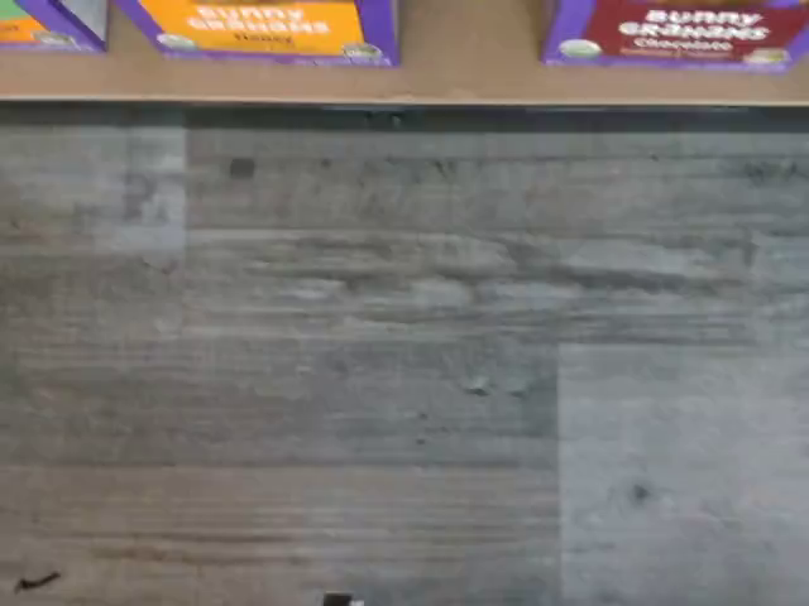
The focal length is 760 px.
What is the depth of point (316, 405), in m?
0.502
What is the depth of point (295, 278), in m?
0.507
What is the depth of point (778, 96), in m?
0.439
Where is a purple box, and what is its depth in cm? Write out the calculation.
Location: (298, 32)
Edges: (144, 33), (397, 33)
Size in the image = 397 − 144 = 253 px
Real size ≈ 13.6 cm
Depth = focal length × real size / size in the image = 760 × 13.6 / 253 = 40.9 cm
